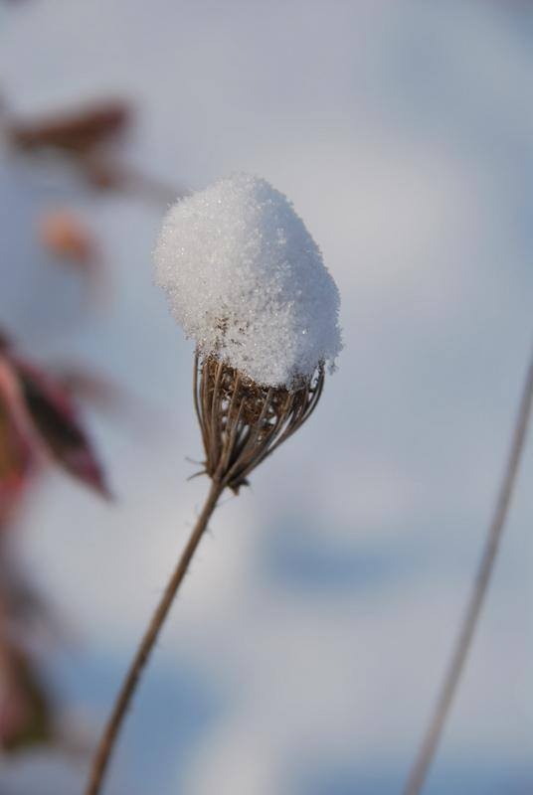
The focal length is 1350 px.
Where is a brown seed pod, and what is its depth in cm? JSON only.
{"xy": [246, 417], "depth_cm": 25.3}
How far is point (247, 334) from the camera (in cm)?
23.8
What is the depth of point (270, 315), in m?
0.240
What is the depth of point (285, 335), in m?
0.241
